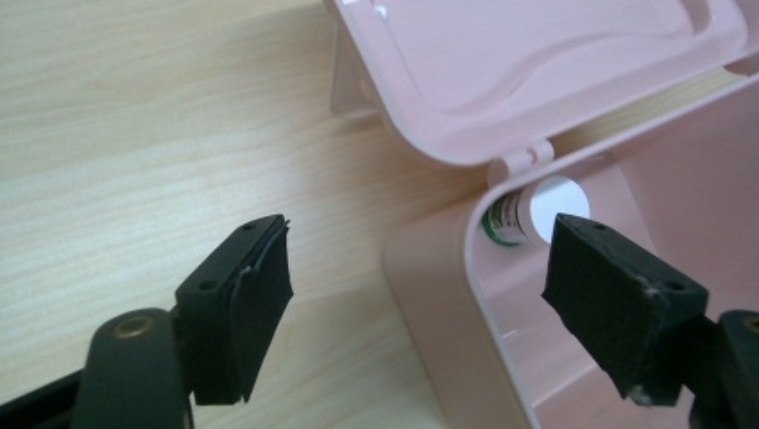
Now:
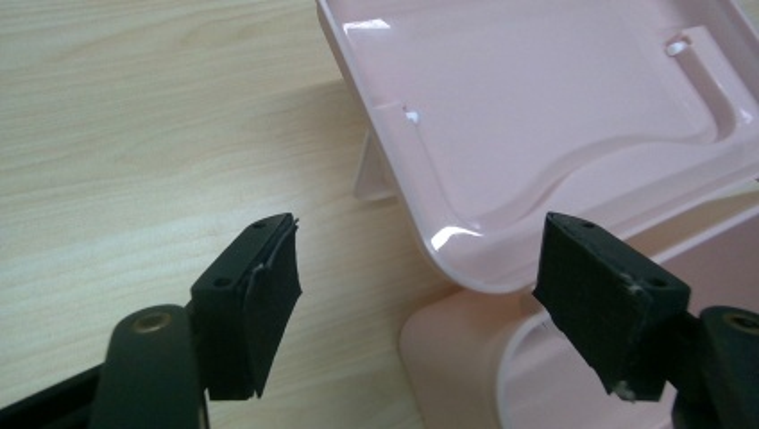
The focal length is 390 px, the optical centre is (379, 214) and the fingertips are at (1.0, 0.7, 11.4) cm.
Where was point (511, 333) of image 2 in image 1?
[475, 204]
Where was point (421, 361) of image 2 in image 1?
[403, 268]
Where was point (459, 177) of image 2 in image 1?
[430, 70]
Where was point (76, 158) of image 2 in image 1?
[47, 83]
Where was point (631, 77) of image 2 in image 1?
out of view
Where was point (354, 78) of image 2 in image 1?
out of view
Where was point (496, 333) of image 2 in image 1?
[464, 210]
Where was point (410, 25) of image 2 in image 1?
out of view
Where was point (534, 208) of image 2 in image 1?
[504, 97]
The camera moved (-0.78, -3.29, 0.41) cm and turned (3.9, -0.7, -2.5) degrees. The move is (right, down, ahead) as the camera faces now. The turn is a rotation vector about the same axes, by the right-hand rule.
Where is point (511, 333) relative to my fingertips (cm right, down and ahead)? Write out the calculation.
Match in image 1: (475, 204)
Lens distortion: small
Without the rotation = (475, 204) rotated by (-3.9, 0.7, 2.5) degrees = (480, 235)
Disparity in y = 235 − 333 = -98 px
Pixels from centre = 235 − 214 = 21 px
Depth = (focal length × move down − pixels from centre × move ahead) / disparity = (390 × (-3.29) − 21 × 0.41) / (-98) = (-1283.1 − 8.61) / (-98) = -1291.71 / (-98) = 13.2 cm
Right of the camera = (x − centre x) × depth / focal length = (511 − 379) × 13.2 / 390 = 4.5 cm
Down from the camera = (y − centre y) × depth / focal length = (333 − 214) × 13.2 / 390 = 4.0 cm
From the fingertips = (right, down, depth) − fingertips = (4.5, 4.0, 13.2) − (1.0, 0.7, 11.4) = (3.5, 3.3, 1.8) cm
If I closed now, would that point be between the fingertips? no
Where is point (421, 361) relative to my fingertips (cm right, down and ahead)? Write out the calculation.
Match in image 1: (403, 268)
Lens distortion: small
Without the rotation = (403, 268) rotated by (-3.9, 0.7, 2.5) degrees = (405, 297)
Disparity in y = 297 − 361 = -64 px
Pixels from centre = 297 − 214 = 83 px
Depth = (focal length × move down − pixels from centre × move ahead) / disparity = (390 × (-3.29) − 83 × 0.41) / (-64) = (-1283.1 − 34.03) / (-64) = -1317.13 / (-64) = 20.6 cm
Right of the camera = (x − centre x) × depth / focal length = (421 − 379) × 20.6 / 390 = 2.2 cm
Down from the camera = (y − centre y) × depth / focal length = (361 − 214) × 20.6 / 390 = 7.8 cm
From the fingertips = (right, down, depth) − fingertips = (2.2, 7.8, 20.6) − (1.0, 0.7, 11.4) = (1.2, 7.1, 9.2) cm
If I closed now, would that point be between the fingertips? no
